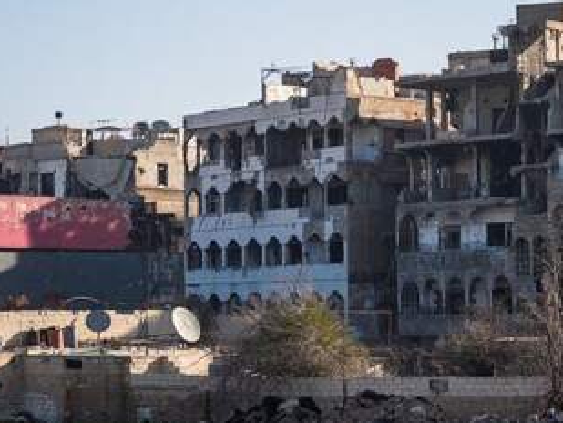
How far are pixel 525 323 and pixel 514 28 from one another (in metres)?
18.7

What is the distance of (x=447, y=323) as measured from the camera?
62.3m

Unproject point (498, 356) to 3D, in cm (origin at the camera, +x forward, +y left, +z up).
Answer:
(4287, -545, -364)

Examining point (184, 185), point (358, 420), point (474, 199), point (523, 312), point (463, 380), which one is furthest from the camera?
point (184, 185)

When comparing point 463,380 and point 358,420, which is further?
point 463,380

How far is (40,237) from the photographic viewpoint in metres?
70.2

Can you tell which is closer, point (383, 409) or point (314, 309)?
point (383, 409)

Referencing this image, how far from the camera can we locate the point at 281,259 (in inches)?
2753

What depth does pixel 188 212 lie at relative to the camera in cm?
7477

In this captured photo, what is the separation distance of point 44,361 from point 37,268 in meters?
21.4

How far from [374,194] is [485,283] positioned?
807 centimetres

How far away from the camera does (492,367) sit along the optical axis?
42723 millimetres

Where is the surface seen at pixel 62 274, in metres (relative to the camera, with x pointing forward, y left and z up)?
(70.68, 9.00, -2.59)

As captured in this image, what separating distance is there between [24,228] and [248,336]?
87.0ft

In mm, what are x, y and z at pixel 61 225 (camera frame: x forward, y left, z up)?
(71281, 9156, -566)

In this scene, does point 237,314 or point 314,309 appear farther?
point 237,314

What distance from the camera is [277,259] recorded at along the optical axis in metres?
70.2

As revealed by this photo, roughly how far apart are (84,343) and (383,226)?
15.7 meters

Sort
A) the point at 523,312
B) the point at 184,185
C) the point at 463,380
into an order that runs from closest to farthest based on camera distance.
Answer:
the point at 463,380, the point at 523,312, the point at 184,185

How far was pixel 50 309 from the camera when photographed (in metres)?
65.1

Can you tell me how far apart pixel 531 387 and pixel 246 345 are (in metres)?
9.19

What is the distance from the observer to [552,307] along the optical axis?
3696 cm

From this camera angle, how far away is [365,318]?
66.5 metres
